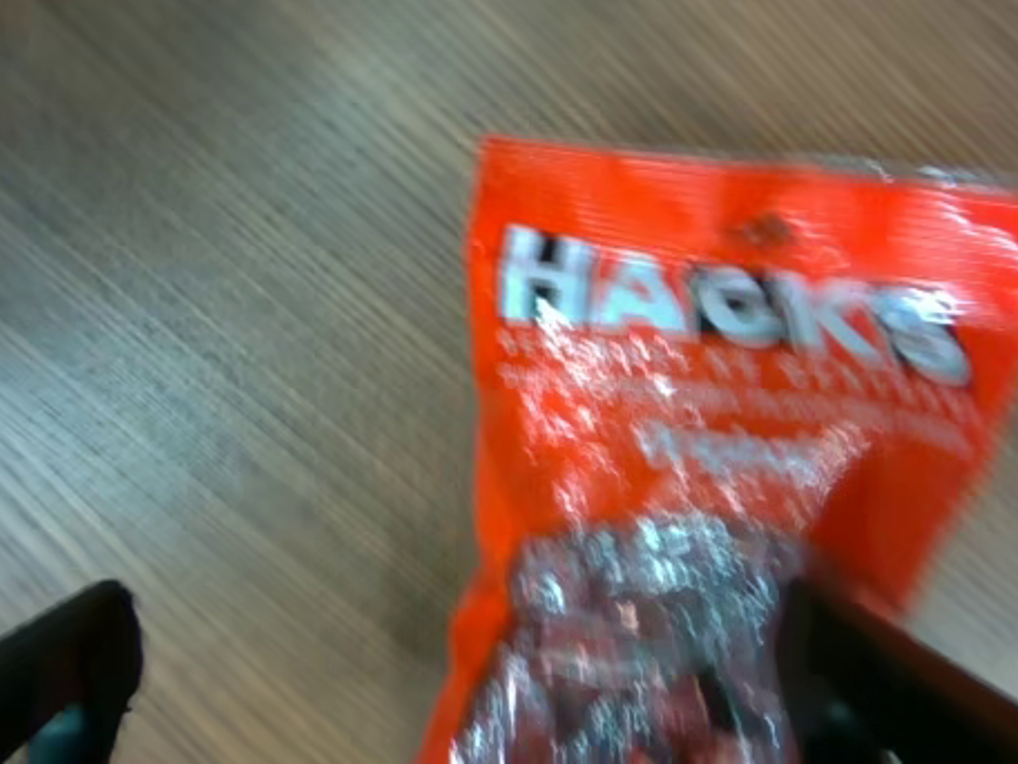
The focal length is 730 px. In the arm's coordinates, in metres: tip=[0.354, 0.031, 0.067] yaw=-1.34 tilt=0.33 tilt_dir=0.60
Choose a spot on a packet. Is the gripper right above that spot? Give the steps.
Packet: pixel (762, 327)
Where the gripper would land: (486, 492)
Gap right in the image ≈ 0.051 m
Gap up in the image ≈ 0.035 m
Image right, in the arm's axes = (cos(yaw), sin(yaw)) = (cos(-1.34), sin(-1.34)) = (0.229, -0.973)
Image up, in the arm's axes = (-sin(yaw), cos(yaw)) = (0.973, 0.229)
Move = gap right * image right + gap up * image up = 0.051 * (0.229, -0.973) + 0.035 * (0.973, 0.229) = (0.046, -0.042) m
Goal = tip + move = (0.354, 0.031) + (0.046, -0.042) = (0.400, -0.011) m
Length of the move = sqrt(0.046^2 + (-0.042)^2) = 0.062 m
Lined up (within 0.02 m)? 0.062 >= 0.02, so no
